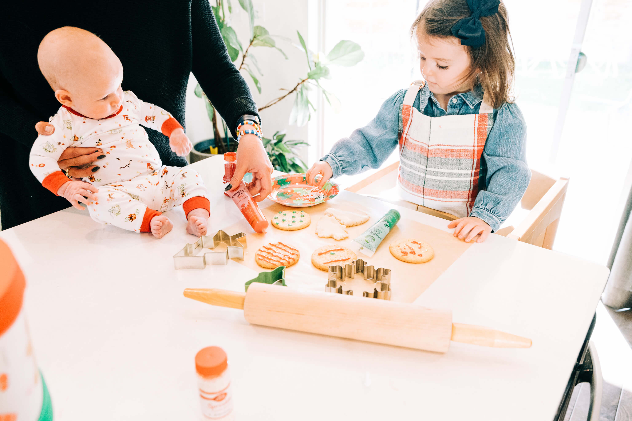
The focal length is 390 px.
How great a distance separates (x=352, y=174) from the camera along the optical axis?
1336 millimetres

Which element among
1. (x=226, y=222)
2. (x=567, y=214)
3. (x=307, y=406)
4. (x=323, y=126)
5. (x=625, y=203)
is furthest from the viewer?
(x=323, y=126)

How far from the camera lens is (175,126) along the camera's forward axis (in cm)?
100

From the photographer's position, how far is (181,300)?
68 cm

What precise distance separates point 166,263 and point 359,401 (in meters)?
0.47

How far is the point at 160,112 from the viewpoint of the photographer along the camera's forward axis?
3.34ft

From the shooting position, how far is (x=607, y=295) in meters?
1.91

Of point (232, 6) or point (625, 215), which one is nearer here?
point (625, 215)

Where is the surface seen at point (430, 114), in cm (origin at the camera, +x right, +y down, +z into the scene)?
(37, -31, 126)

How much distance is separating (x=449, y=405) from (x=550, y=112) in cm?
211

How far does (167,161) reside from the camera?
119 centimetres

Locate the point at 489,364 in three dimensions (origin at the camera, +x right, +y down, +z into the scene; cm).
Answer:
(25, 22, 56)

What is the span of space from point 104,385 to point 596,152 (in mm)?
2417

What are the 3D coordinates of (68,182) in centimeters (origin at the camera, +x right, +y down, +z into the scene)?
(-53, -6, 84)

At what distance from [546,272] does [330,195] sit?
1.73 feet

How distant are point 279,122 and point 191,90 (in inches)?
25.4

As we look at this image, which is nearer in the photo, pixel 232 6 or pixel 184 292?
pixel 184 292

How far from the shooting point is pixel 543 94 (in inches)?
83.1

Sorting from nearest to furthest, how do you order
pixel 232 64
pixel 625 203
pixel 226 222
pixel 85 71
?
pixel 85 71 < pixel 226 222 < pixel 232 64 < pixel 625 203

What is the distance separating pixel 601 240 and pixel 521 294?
74.0 inches

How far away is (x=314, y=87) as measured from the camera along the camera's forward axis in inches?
110

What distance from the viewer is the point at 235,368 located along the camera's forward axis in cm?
55
